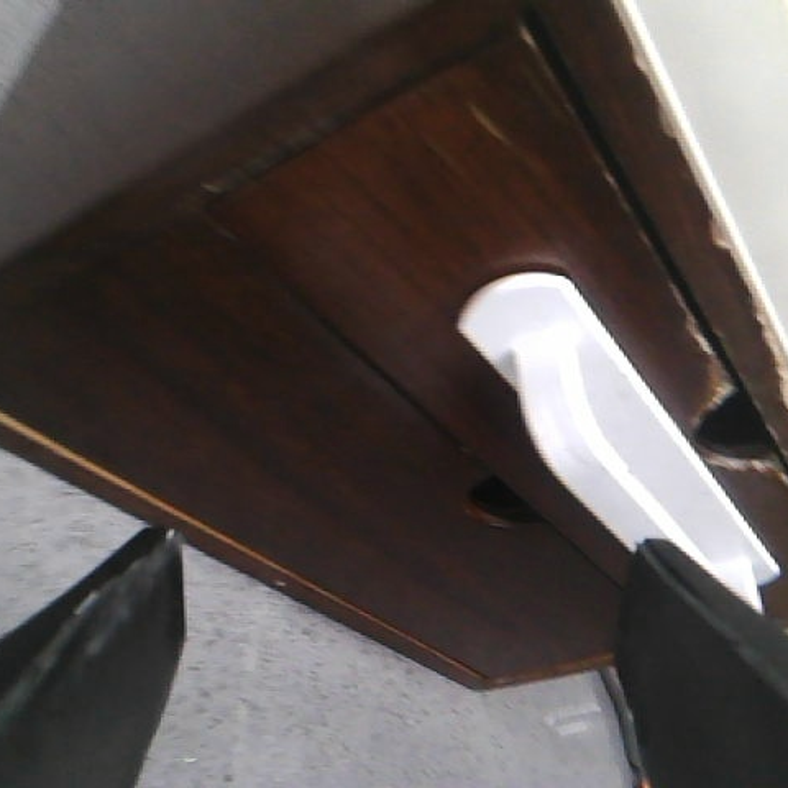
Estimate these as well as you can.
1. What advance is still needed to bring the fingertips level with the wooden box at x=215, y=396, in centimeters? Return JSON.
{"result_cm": 11.6}
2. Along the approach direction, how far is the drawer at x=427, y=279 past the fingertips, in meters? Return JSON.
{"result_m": 0.093}
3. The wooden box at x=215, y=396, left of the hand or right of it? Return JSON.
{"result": "left"}
